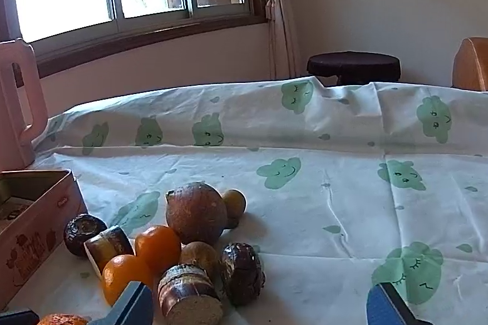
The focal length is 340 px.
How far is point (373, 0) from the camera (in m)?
2.054
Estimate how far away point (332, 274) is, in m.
0.219
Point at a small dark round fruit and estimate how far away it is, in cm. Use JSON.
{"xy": [197, 210], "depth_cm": 23.6}
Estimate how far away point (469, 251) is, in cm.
21.6
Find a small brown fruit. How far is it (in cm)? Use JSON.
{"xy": [243, 272], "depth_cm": 19.0}
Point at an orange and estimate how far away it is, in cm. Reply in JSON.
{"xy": [122, 270], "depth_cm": 19.9}
